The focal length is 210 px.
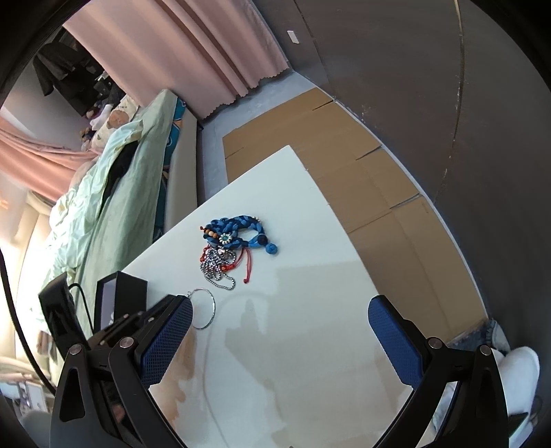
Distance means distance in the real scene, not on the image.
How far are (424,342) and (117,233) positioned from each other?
62.4cm

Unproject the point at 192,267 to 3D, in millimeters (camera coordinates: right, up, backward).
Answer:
(-112, -39, -259)

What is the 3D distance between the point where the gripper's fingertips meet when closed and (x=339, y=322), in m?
0.07

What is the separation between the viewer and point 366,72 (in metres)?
0.48

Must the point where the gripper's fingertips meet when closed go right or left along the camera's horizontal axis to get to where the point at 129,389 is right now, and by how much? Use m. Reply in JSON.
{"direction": "left", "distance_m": 0.047}

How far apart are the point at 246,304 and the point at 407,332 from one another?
6.45 inches

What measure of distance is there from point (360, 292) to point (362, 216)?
53.4 centimetres

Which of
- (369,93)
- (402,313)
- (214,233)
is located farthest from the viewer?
(369,93)

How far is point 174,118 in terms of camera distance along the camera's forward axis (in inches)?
38.33

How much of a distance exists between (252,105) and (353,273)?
4.686 feet

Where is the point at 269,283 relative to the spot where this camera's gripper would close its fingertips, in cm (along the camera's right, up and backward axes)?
(-1.0, -0.8, -7.3)

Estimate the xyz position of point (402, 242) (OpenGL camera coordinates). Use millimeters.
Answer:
(367, -14, -556)

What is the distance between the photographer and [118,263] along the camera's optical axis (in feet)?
1.30

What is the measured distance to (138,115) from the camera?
43.11 inches

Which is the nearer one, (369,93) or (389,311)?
(389,311)

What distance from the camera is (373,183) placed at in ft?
2.18

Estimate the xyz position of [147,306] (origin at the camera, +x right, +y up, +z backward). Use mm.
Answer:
(-206, -109, -276)

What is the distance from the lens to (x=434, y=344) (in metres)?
0.06

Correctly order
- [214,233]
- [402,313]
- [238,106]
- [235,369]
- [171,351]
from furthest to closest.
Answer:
[238,106] → [402,313] → [214,233] → [235,369] → [171,351]

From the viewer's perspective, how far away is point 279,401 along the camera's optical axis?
0.15 metres

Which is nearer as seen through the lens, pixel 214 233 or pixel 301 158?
pixel 214 233

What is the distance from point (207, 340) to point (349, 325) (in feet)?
0.51

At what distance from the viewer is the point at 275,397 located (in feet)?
0.51

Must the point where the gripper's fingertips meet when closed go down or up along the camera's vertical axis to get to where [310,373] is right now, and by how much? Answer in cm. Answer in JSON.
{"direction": "down", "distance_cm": 7.9}

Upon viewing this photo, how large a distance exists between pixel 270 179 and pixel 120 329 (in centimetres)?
25.7

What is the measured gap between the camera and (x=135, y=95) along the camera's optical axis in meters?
1.01

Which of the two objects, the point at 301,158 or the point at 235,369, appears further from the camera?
the point at 301,158
